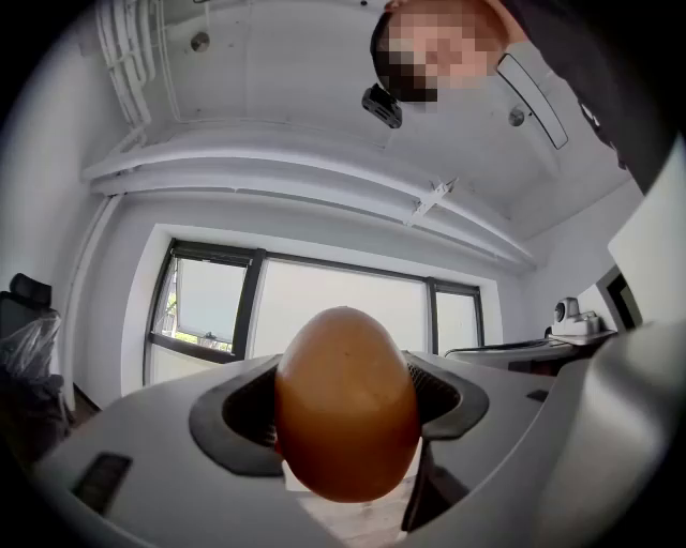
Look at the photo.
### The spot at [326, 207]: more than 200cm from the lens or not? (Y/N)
N.

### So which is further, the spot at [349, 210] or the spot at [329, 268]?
spot at [329, 268]

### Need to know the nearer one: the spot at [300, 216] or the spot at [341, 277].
spot at [300, 216]

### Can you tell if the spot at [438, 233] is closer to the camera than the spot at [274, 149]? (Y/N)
N.

